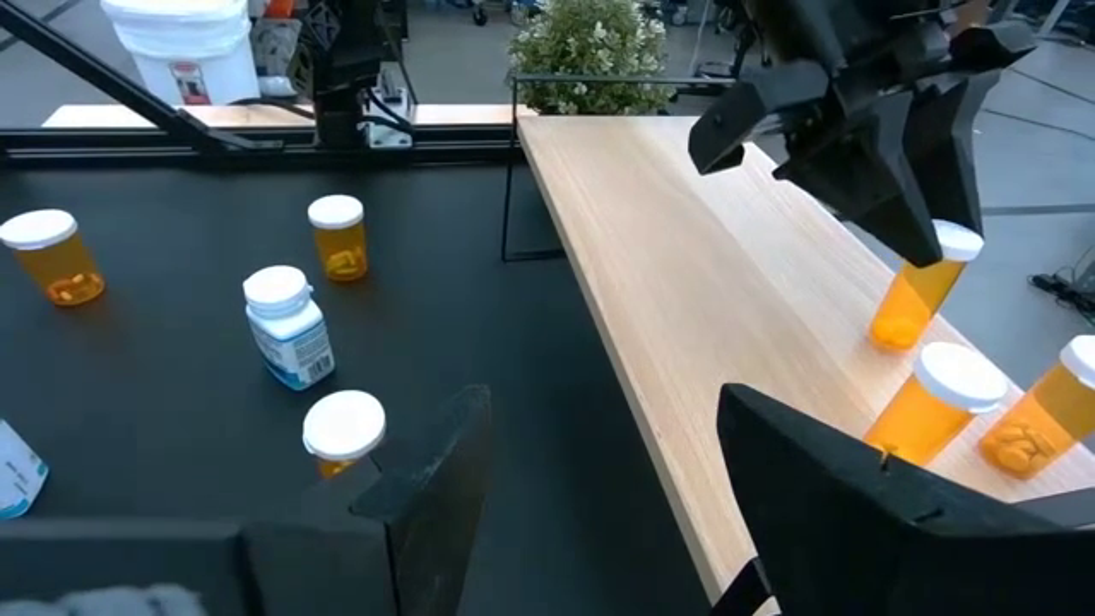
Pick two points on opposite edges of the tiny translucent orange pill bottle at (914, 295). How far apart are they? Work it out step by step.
True span ≈ 6.8 cm
Endpoints: (879, 346), (962, 227)
Span in the image = √((962 - 879)² + (346 - 227)²) = 145 px
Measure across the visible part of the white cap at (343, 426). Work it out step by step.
True span ≈ 4.4 cm
Endpoints: (303, 426), (384, 426)
Span in the image = 384 - 303 = 81 px
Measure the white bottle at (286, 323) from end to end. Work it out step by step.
True span ≈ 9.0 cm
Endpoints: (263, 269), (313, 383)
Span in the image = √((313 - 263)² + (383 - 269)²) = 124 px
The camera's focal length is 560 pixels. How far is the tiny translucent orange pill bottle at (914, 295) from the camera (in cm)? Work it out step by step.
Distance = focal length × true span / span in the image = 560 × 6.8 / 145 = 26.3 cm
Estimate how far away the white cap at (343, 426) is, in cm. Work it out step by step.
Distance = focal length × true span / span in the image = 560 × 4.4 / 81 = 30.4 cm
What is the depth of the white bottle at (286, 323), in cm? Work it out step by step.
Distance = focal length × true span / span in the image = 560 × 9.0 / 124 = 40.6 cm
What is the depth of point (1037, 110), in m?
3.495
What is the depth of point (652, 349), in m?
0.267
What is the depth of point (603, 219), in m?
0.349
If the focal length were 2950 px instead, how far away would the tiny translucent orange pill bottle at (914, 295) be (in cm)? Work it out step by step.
Distance = focal length × true span / span in the image = 2950 × 6.8 / 145 = 138.3 cm
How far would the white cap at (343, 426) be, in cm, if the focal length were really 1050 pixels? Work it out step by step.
Distance = focal length × true span / span in the image = 1050 × 4.4 / 81 = 57.0 cm
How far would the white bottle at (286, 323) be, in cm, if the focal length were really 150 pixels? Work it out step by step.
Distance = focal length × true span / span in the image = 150 × 9.0 / 124 = 10.9 cm
